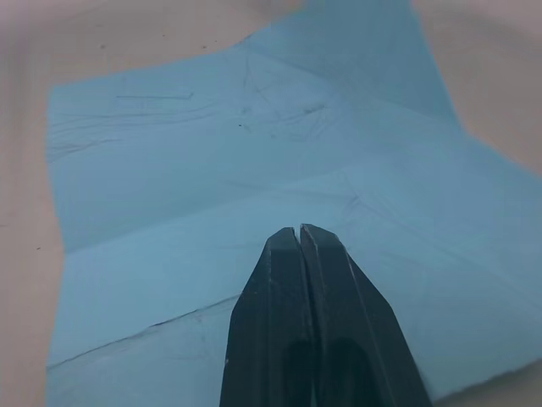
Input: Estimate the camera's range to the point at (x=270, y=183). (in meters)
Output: 0.122
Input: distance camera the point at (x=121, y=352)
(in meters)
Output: 0.087
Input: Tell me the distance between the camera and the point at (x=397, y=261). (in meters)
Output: 0.099
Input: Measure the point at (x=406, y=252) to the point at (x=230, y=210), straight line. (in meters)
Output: 0.058
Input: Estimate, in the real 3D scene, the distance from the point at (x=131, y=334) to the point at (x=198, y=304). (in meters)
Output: 0.020
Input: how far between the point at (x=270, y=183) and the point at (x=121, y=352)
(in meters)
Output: 0.070
